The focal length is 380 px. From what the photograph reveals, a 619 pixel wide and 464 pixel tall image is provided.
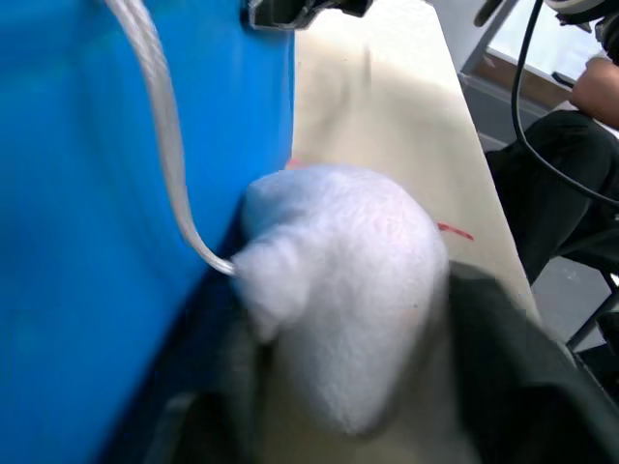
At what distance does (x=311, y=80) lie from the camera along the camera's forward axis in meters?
0.239

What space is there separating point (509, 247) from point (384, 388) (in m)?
0.149

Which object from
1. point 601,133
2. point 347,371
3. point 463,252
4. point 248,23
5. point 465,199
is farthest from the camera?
point 601,133

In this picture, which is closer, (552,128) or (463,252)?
(463,252)

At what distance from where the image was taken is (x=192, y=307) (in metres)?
0.063

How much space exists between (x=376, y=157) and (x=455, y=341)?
14.6cm

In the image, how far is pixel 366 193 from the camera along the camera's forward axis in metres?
0.074

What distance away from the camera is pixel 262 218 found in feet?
0.251

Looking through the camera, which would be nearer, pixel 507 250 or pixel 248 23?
pixel 248 23

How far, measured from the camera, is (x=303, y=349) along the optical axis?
6.3 cm

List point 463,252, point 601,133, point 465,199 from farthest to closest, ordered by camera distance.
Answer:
point 601,133 → point 465,199 → point 463,252

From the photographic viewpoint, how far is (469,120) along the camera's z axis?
11.01 inches

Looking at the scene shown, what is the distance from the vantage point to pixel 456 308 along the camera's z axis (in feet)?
0.229

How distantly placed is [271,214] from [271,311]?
2.1 centimetres

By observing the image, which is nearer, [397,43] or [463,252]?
[463,252]

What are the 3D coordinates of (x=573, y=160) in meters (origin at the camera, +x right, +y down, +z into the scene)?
(0.554, -0.153, 0.793)

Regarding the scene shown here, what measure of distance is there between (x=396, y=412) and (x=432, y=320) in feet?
0.058

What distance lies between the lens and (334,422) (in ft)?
0.207

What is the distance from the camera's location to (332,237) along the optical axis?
64mm

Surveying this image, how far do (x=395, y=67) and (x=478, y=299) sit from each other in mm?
282

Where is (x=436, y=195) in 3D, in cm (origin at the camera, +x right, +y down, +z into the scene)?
(6.5, -1.9, 19.6)

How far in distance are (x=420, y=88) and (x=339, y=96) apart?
89 millimetres

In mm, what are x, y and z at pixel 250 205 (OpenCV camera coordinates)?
(-13, -6, 83)
